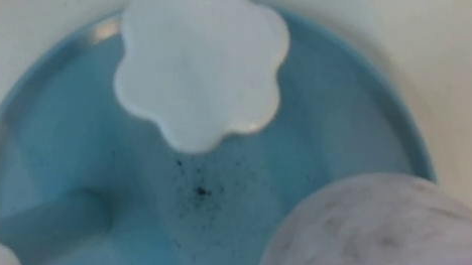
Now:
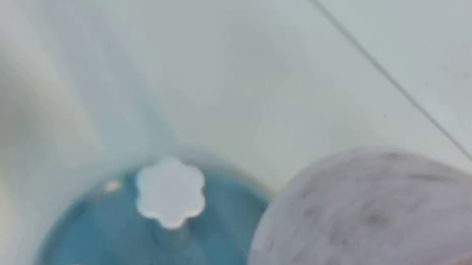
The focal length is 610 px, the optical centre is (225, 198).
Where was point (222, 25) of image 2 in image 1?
out of view
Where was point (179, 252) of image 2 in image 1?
[224, 147]
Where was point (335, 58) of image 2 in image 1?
out of view
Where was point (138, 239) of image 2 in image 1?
hidden
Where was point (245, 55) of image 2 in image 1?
out of view
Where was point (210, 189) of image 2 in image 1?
[294, 50]
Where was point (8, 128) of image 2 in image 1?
out of view
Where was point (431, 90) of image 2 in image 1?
out of view
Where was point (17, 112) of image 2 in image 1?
out of view
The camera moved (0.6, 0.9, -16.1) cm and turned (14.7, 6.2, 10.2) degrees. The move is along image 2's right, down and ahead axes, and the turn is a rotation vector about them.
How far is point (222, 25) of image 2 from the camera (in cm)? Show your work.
Same point in image 1: out of view, so can't triangulate
Depth by eye ≈ 42.1 cm
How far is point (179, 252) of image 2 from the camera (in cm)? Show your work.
Same point in image 1: (224, 147)
Lens distortion: small
With the camera's turn undone = (224, 147) rotated by (-14.7, -6.2, -10.2) degrees = (162, 311)
Parallax in y = 311 - 252 = 59 px
Pixels from centre = 311 - 198 = 113 px
Depth = (focal length · move down - pixels from centre · move ahead) / parallax = (610 · 0.9 - 113 · (-16.1)) / 59 = (549 - (-1819.3)) / 59 = 2368.3 / 59 = 40.1 cm
